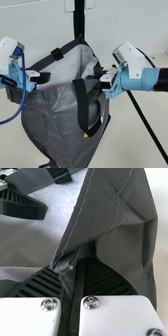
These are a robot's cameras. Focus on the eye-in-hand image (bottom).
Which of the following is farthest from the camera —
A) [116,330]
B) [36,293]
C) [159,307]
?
[159,307]

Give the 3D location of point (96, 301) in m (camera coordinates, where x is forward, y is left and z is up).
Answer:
(0.066, -0.006, -0.024)

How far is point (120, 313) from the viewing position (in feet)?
0.204

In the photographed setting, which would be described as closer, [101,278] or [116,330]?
[116,330]

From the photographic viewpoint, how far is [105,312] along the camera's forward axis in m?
0.063

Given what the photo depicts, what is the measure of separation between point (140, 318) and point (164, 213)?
0.324m

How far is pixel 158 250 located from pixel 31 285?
16.44 inches

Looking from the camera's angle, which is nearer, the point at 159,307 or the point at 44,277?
the point at 44,277

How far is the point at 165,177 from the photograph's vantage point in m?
0.254

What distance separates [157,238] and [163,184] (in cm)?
16.5

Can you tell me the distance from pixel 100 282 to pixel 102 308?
2.4cm

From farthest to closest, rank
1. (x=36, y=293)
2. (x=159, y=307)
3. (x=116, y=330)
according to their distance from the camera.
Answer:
(x=159, y=307)
(x=36, y=293)
(x=116, y=330)

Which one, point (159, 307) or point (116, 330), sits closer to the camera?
point (116, 330)

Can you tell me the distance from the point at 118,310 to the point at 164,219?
33.4 centimetres

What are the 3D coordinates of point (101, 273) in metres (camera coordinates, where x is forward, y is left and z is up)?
(0.094, -0.012, -0.015)

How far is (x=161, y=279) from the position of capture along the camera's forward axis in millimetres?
359

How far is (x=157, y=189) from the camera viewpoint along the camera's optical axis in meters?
0.280

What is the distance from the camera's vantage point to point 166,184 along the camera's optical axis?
0.860 ft

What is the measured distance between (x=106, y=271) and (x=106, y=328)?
0.144 ft

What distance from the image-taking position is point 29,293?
0.079 meters

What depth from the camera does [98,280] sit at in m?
0.089

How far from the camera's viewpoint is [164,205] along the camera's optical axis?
29.8 cm

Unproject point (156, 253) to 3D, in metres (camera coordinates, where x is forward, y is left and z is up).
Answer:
(0.408, -0.218, -0.006)
